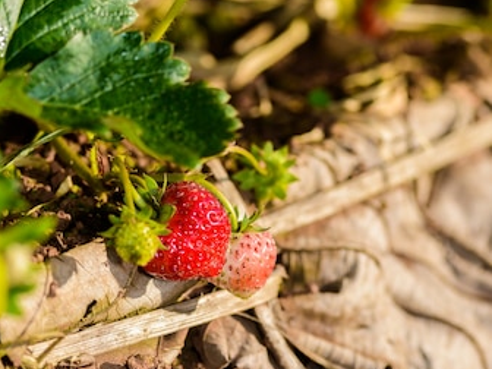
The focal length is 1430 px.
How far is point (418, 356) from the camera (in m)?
0.445
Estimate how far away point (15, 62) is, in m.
0.366
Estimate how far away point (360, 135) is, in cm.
48.1
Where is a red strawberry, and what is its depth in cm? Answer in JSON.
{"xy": [192, 235], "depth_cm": 38.2}
